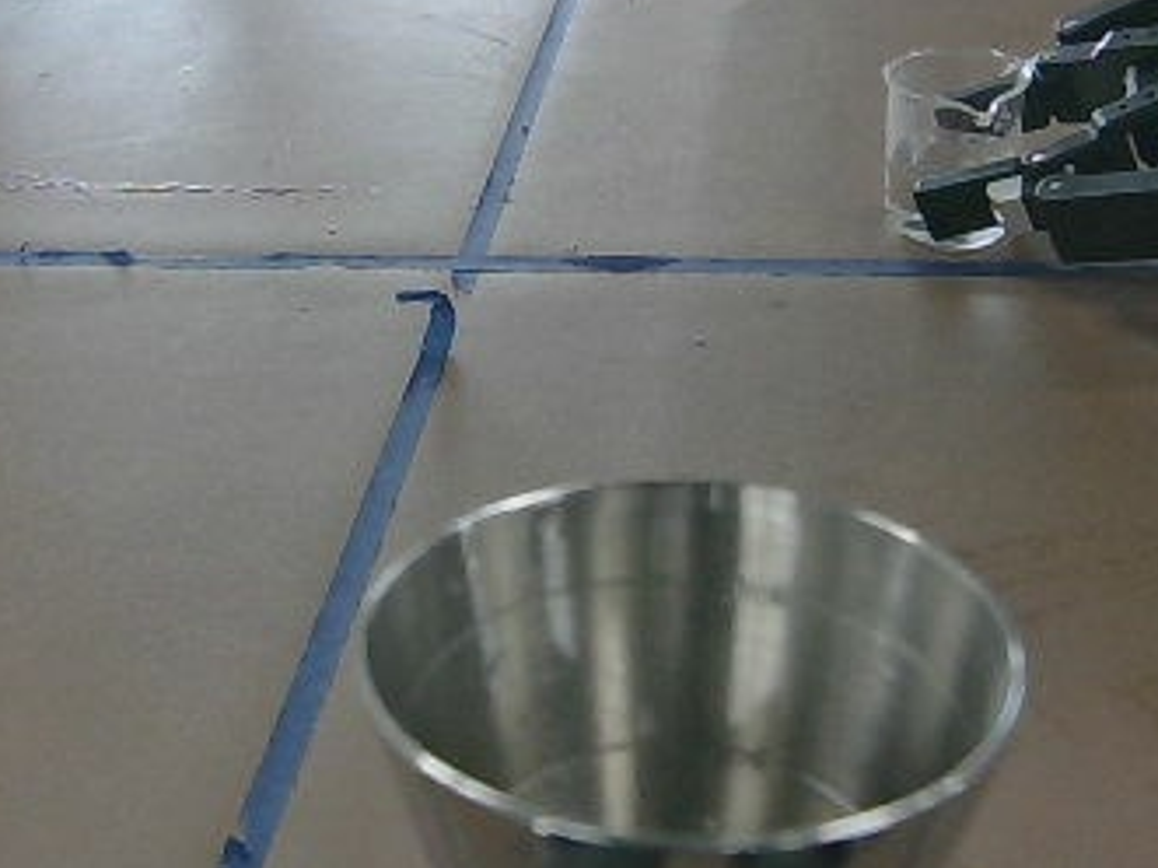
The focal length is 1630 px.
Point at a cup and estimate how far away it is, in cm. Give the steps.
Pixel: (949, 99)
Opposite edges: (886, 150), (1023, 150)
Apparent size = 1023 - 886 = 137 px
Actual size ≈ 4.7 cm
Distance from the camera = focal length * actual size / apparent size = 1630 * 4.7 / 137 = 55.9 cm
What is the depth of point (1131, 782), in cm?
36.9
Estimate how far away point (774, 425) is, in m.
0.495
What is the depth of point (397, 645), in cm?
20.9
